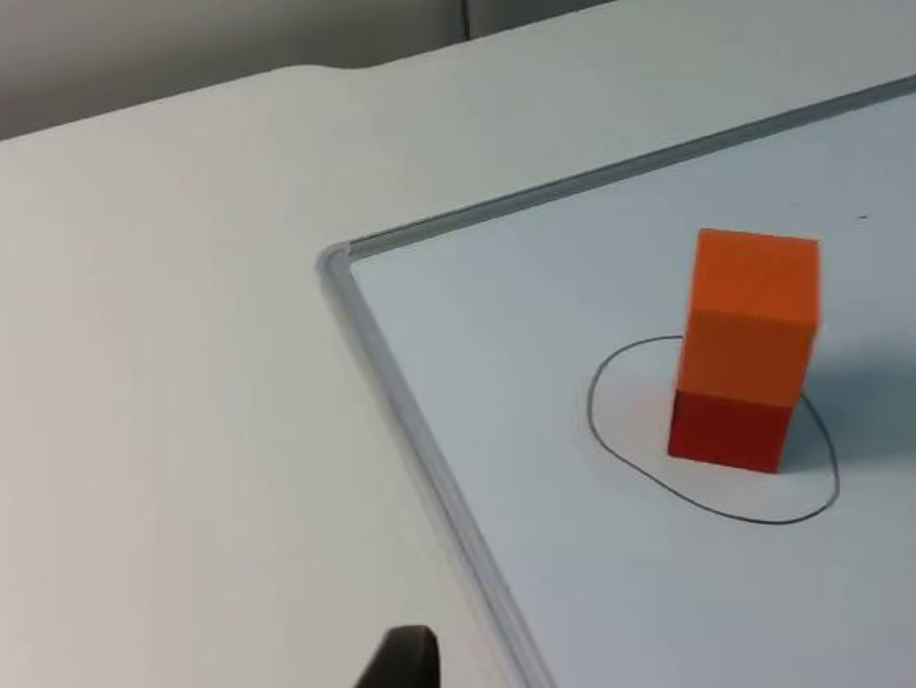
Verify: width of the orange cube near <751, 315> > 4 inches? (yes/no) No.
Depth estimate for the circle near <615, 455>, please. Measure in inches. About 18.8 inches.
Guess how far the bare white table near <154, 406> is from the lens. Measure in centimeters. Depth: 52.3 centimeters.
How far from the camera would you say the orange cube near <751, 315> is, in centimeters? I'd estimate 39.6 centimeters.
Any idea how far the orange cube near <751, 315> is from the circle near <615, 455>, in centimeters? That's roughly 10.8 centimeters.
